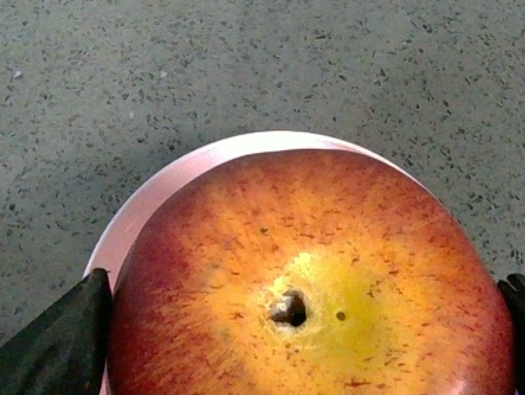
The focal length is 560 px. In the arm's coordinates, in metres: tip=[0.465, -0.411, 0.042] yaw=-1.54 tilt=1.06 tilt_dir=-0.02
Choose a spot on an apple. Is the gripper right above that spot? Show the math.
Apple: at (310, 347)
Spot straight below the gripper: (297, 290)
Offset right in the image ~ -0.002 m
Offset up in the image ~ -0.015 m
Image right, in the arm's axes = (cos(yaw), sin(yaw)) = (cos(-1.54), sin(-1.54)) = (0.031, -1.000)
Image up, in the arm's axes = (-sin(yaw), cos(yaw)) = (1.000, 0.031)
Move = offset right * image right + offset up * image up = -0.002 * (0.031, -1.000) + (-0.015) * (1.000, 0.031) = (-0.015, 0.002) m
Goal = tip + move = (0.465, -0.411) + (-0.015, 0.002) = (0.450, -0.409) m
Distance to move = sqrt((-0.015)**2 + 0.002**2) = 0.015 m
Lined up (within 0.02 m)? 0.015 < 0.02, so yes
